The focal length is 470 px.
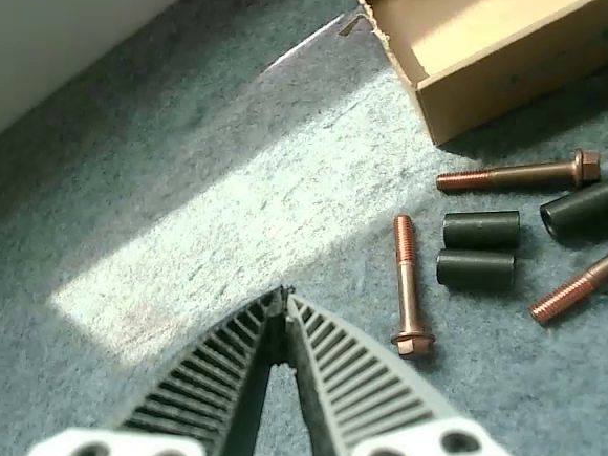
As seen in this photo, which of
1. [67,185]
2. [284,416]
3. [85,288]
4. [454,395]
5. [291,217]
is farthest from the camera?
[67,185]

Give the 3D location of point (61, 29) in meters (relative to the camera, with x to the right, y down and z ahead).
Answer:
(-0.222, -0.181, 0.437)

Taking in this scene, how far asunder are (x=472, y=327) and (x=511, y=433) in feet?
0.154

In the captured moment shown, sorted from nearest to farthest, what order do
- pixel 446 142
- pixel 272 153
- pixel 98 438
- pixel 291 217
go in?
pixel 98 438
pixel 446 142
pixel 291 217
pixel 272 153

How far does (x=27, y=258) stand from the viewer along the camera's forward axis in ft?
1.285

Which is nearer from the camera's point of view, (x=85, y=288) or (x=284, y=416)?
(x=284, y=416)

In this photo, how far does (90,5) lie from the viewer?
0.430 metres

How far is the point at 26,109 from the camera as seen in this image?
0.485 m

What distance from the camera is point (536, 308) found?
0.688ft

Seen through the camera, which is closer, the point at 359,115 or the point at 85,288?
the point at 359,115

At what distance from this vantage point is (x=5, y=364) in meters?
0.353

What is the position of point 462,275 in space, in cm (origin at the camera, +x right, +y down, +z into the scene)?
(7.5, 2.2, 22.1)

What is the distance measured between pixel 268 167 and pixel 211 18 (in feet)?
0.598

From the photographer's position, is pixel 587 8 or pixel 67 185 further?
pixel 67 185

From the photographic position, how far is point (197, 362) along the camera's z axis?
0.097 meters

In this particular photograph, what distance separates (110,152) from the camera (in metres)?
0.401

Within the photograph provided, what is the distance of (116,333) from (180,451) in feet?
0.884

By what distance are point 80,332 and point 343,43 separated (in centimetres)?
27.4

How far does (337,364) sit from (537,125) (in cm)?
20.8

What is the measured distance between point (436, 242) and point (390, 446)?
184mm

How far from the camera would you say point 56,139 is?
1.457 ft

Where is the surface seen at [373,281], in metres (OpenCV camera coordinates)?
(0.038, 0.029, 0.254)

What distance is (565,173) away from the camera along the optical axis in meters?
0.222
